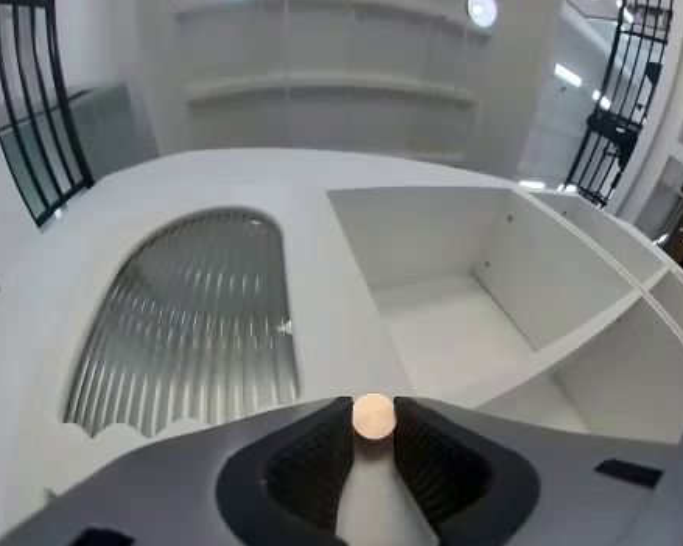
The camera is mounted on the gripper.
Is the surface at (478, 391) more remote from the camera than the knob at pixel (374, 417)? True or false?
true

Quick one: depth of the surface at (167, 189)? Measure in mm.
approximately 1047 mm

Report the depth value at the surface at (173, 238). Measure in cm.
approximately 23.0 cm

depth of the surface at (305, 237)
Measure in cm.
approximately 21.8 cm

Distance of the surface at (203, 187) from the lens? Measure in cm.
approximately 101.2 cm

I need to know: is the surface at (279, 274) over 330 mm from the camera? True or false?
false

